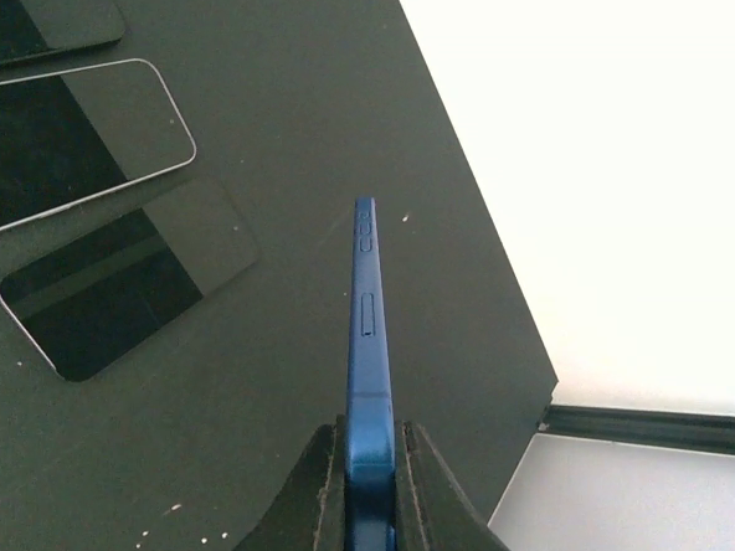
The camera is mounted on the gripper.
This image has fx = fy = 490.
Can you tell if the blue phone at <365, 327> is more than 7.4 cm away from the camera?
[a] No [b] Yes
b
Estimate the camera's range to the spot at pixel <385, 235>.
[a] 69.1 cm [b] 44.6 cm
b
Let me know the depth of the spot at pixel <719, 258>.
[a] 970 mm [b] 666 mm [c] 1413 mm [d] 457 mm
d
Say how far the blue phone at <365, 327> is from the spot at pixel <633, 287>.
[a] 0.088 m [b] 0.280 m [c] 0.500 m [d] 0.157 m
c
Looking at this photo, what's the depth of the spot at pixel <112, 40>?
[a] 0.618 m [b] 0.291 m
b
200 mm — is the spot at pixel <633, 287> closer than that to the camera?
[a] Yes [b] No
b
